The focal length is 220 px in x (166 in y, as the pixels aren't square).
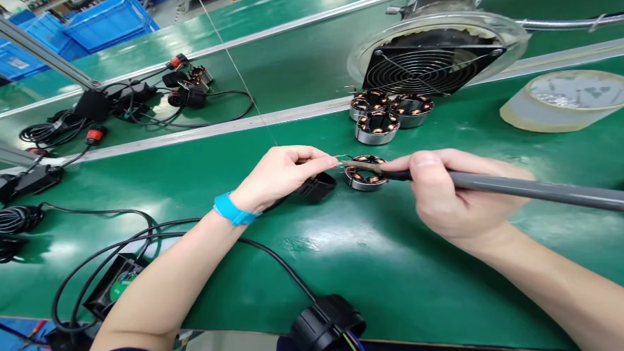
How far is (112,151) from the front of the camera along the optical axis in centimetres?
42.6

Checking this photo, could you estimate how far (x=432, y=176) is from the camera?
7.17 inches

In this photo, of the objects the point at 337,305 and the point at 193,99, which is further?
the point at 193,99

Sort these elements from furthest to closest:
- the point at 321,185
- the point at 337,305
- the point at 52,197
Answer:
the point at 52,197
the point at 321,185
the point at 337,305

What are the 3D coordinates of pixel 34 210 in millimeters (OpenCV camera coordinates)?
(-603, 112, 352)

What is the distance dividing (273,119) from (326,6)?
0.561 meters

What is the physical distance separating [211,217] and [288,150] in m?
0.136

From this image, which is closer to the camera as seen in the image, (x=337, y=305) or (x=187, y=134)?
(x=337, y=305)

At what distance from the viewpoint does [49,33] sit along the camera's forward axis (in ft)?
2.569

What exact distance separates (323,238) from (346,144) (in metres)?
0.191

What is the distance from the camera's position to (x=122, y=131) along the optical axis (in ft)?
1.549

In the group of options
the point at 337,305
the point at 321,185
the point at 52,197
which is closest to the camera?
the point at 337,305

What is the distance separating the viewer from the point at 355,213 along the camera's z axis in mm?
331

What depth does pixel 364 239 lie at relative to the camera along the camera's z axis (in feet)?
1.028

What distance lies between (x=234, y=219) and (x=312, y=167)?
11.5cm

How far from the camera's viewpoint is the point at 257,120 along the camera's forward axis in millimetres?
423

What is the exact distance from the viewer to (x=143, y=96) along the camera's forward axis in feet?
1.630

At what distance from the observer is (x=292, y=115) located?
16.51 inches

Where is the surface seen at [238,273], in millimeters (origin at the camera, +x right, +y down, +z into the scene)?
(-100, 177, 302)

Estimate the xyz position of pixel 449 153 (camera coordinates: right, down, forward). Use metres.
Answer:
(0.095, -0.023, 0.192)

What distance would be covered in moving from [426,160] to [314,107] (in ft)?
0.957

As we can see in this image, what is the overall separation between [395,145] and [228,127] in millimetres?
305
